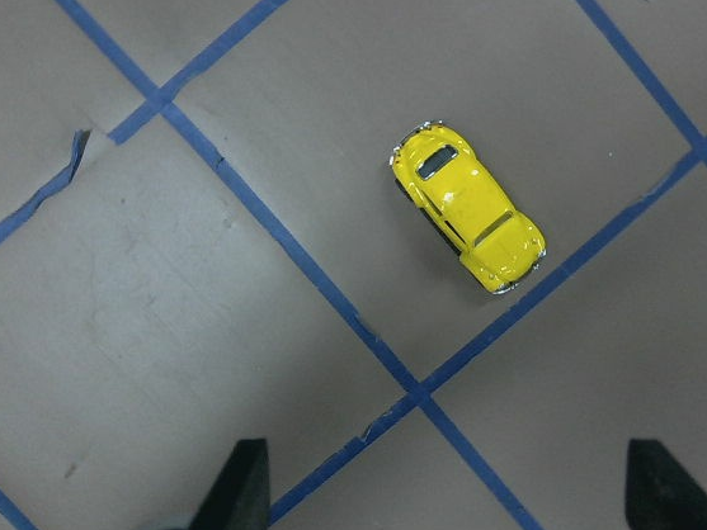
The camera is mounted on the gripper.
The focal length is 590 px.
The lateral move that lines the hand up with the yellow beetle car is 0.046 m to the right.
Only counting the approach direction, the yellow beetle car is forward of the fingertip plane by 0.190 m.
